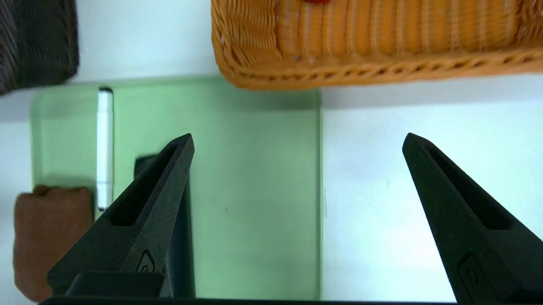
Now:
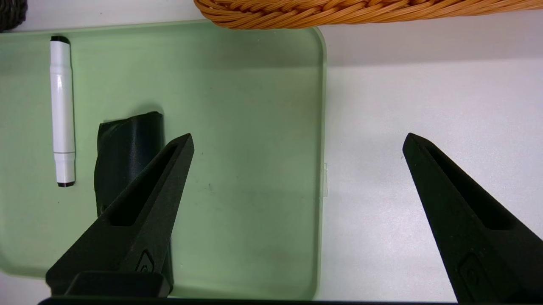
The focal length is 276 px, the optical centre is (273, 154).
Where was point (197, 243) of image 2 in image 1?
[216, 259]
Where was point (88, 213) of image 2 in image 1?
hidden
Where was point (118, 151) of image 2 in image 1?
hidden
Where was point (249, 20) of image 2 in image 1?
[260, 83]
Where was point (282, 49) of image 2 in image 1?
[287, 96]
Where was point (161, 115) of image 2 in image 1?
hidden
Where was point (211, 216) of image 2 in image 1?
[228, 235]
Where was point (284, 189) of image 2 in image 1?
[290, 211]
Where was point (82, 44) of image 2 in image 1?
[123, 94]
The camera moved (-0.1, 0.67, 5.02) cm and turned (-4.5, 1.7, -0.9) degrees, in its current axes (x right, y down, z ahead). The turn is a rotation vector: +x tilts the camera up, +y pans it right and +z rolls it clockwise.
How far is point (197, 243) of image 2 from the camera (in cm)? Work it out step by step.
In image 1: (216, 259)
Lens distortion: small
Without the rotation = (216, 259) rotated by (4.5, -1.7, 0.9) degrees = (208, 235)
Parallax in x = 208 - 197 = 11 px
Pixels from centre = 208 - 273 = -65 px
Depth = (focal length × move right - pixels from centre × move ahead) / parallax = (276 × (-0.1) - (-65) × 5.02) / 11 = (-27.6 - (-326.3)) / 11 = 298.7 / 11 = 27.2 cm
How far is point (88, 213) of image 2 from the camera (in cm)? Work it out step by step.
In image 1: hidden, so can't triangulate
Depth ≈ 29.9 cm
